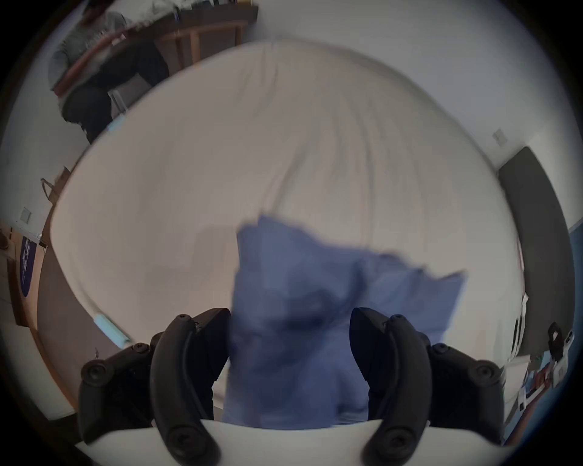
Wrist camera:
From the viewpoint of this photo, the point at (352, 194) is 22.8 cm away.
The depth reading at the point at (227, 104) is 25.7 cm.
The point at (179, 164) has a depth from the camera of 20.4 cm.
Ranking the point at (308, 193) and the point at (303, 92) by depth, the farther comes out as the point at (303, 92).
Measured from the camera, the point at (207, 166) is 20.9 cm away.
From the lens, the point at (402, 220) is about 23.2 cm away.
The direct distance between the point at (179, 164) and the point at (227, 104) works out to 16.2 cm.
